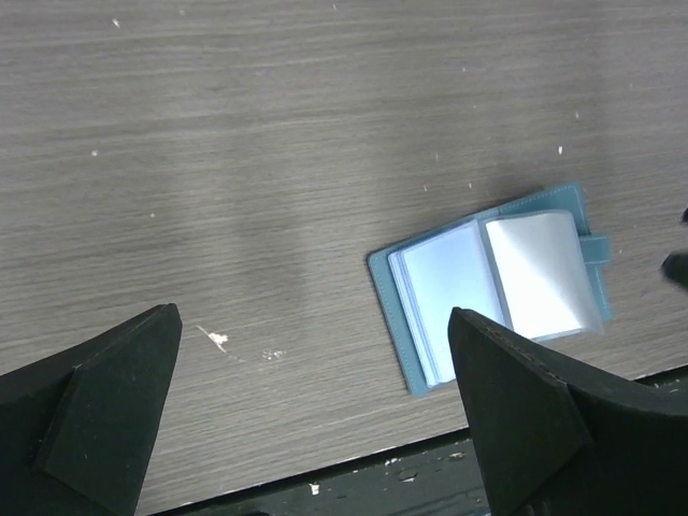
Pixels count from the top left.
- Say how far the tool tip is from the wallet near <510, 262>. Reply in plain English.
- The wallet near <510, 262> sits 8.5 inches from the gripper's fingertips.
